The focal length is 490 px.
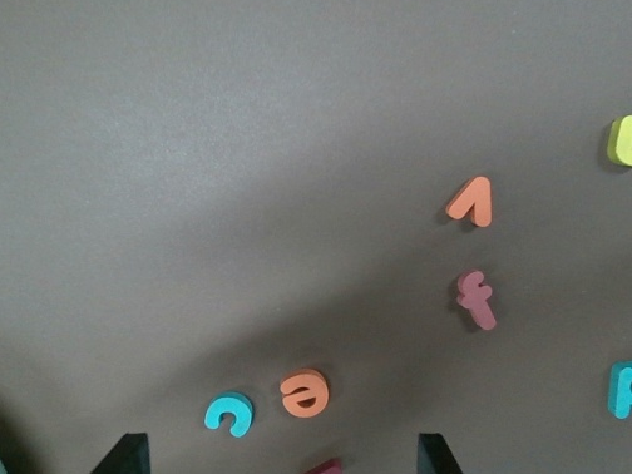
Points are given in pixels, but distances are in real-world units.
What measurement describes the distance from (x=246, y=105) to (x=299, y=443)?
18.4 centimetres

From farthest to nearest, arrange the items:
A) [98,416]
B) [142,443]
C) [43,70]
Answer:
[98,416]
[43,70]
[142,443]

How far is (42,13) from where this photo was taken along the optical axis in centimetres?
23.0

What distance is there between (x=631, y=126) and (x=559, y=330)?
0.113 m

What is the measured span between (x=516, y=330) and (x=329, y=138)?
0.481ft

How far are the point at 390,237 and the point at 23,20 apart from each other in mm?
204

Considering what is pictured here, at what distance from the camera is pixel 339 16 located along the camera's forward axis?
0.238 meters

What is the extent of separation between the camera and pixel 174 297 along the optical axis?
252mm

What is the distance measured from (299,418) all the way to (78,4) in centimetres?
23.5

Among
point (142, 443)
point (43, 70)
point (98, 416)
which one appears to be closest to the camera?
point (142, 443)

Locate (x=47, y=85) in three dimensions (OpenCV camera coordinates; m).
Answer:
(-0.128, -0.072, 0.234)

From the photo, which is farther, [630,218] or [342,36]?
[630,218]

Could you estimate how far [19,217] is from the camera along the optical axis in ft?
0.791

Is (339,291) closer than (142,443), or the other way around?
(142,443)

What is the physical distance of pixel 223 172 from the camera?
9.64 inches

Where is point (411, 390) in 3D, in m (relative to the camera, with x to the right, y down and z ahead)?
(0.054, 0.086, 0.267)

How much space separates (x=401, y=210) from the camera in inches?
9.98

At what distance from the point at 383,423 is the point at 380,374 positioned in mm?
30

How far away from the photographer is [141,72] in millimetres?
236

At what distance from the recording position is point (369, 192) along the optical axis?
251 millimetres

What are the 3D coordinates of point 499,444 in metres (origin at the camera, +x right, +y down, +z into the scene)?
(0.107, 0.121, 0.275)

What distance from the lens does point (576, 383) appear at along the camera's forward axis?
0.896ft

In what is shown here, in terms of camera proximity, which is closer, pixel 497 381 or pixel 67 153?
pixel 67 153
